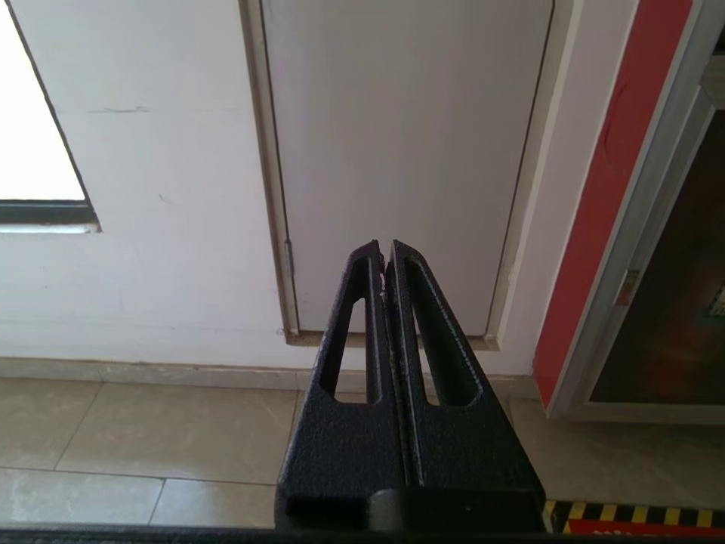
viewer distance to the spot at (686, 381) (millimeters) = 1107
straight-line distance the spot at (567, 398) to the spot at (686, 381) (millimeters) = 249
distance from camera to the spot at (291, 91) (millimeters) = 972
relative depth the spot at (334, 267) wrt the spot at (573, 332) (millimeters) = 179
